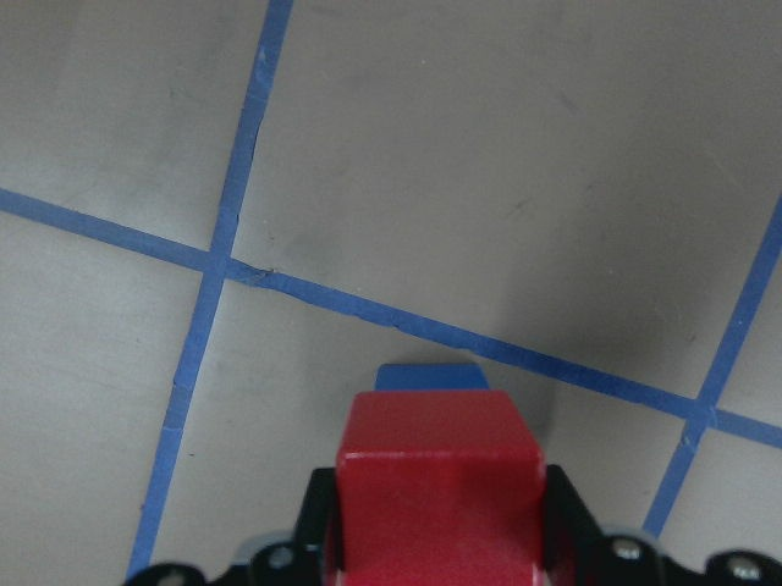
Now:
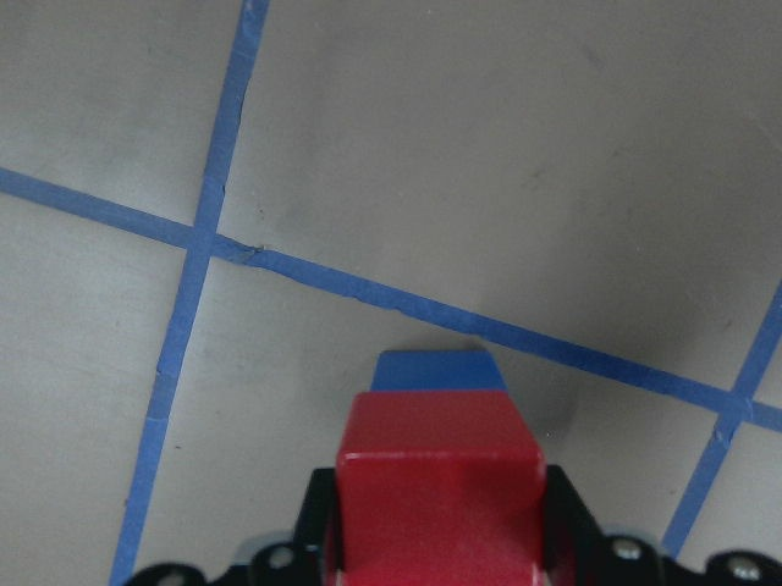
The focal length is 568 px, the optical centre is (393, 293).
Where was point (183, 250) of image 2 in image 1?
[200, 273]
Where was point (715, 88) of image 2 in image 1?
[676, 130]
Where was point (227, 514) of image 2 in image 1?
[237, 517]
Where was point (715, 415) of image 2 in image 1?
[682, 422]
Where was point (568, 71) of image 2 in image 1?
[547, 114]
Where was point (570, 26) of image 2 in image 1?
[547, 75]
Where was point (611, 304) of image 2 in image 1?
[587, 321]
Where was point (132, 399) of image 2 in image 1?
[150, 410]
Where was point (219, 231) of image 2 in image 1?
[233, 255]
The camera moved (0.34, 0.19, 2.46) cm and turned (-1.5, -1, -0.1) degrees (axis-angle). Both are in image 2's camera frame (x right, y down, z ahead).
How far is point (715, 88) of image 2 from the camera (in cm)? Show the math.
Match in image 1: (676, 130)
Lens distortion: small
Corrected for the turn = (676, 130) rotated by (1.5, 1, 0.1) degrees = (691, 113)
Parallax in y = 113 - 88 = 25 px
Pixels from centre = 113 - 293 = -180 px
Depth = (focal length × move down - pixels from centre × move ahead) / parallax = (568 × 0.19 - (-180) × 2.46) / 25 = (107.92 - (-442.8)) / 25 = 550.72 / 25 = 22.0 cm
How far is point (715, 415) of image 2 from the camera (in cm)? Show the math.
Match in image 1: (682, 422)
Lens distortion: small
Corrected for the turn = (682, 422) rotated by (1.5, 1, 0.1) degrees = (693, 408)
Parallax in x = 693 - 715 = -22 px
Pixels from centre = 693 - 393 = 300 px
Depth = (focal length × move right - pixels from centre × move ahead) / parallax = (568 × 0.34 - 300 × 2.46) / (-22) = (193.12 - 738) / (-22) = -544.88 / (-22) = 24.8 cm
